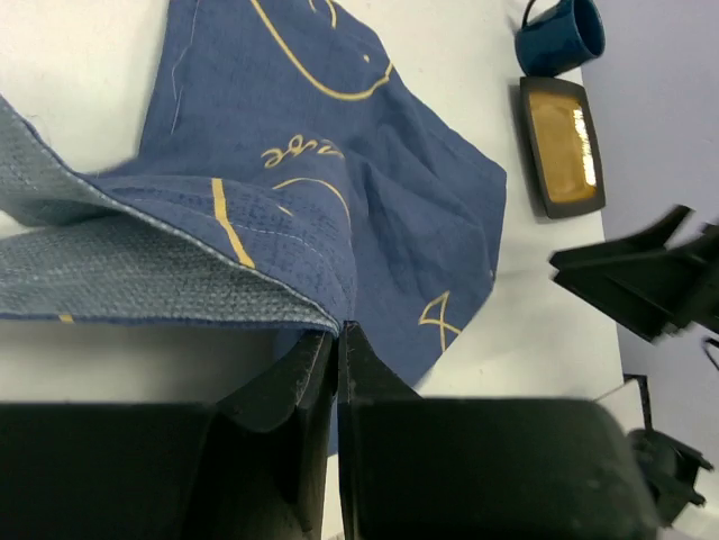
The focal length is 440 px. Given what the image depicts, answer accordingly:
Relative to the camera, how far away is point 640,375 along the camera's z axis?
2.468 ft

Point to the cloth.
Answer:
[337, 169]

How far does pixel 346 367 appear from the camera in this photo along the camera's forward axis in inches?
3.90

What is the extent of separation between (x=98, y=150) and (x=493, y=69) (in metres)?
0.48

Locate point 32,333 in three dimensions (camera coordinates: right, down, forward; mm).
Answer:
(-178, 31, 238)

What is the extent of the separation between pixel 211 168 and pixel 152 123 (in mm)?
46

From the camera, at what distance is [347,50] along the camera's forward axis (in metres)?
0.39

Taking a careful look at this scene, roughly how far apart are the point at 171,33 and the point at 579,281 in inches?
13.34

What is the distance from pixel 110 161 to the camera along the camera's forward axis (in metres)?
0.27

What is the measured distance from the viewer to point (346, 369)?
0.10 m

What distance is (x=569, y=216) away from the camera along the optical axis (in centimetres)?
61.5

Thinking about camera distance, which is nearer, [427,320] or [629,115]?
[427,320]

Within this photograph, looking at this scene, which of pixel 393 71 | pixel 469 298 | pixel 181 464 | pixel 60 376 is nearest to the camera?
pixel 181 464

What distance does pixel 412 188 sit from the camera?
17.09 inches

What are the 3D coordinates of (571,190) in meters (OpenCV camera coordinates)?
(0.316, -0.127, 0.637)

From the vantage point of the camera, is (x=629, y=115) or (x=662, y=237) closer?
(x=662, y=237)

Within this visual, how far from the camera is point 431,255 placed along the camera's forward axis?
441mm

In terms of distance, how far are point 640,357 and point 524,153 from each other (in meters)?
0.44
